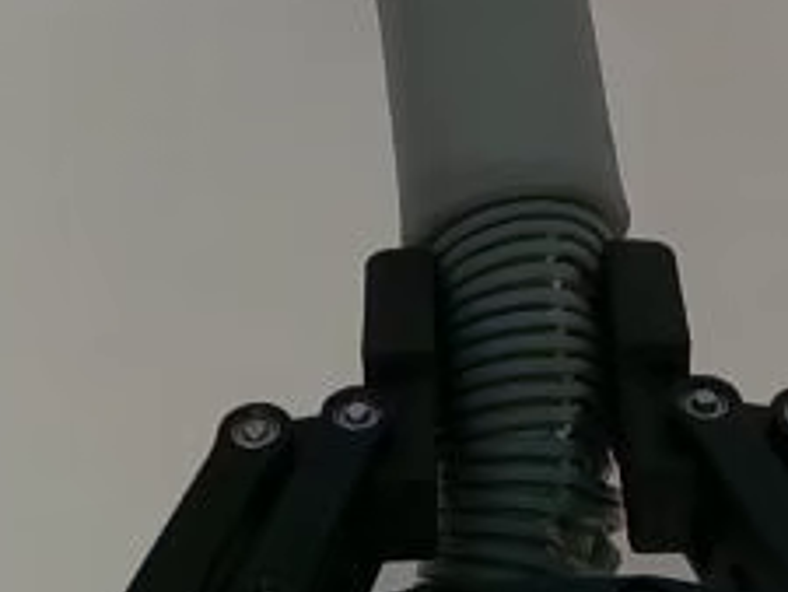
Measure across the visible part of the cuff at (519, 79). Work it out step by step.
Real span ≈ 2.7 cm
Opposite edges: (390, 95), (599, 70)
Span in pixels = √((599 - 390)² + (95 - 70)²) = 210 px
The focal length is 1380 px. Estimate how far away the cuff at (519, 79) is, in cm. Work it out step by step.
Distance from the camera = focal length · real span / span in pixels = 1380 · 2.7 / 210 = 17.7 cm
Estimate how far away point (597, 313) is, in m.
0.163
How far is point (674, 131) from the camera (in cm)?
31.1
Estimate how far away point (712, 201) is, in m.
0.301
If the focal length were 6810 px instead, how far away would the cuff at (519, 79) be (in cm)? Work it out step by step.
Distance from the camera = focal length · real span / span in pixels = 6810 · 2.7 / 210 = 87.6 cm
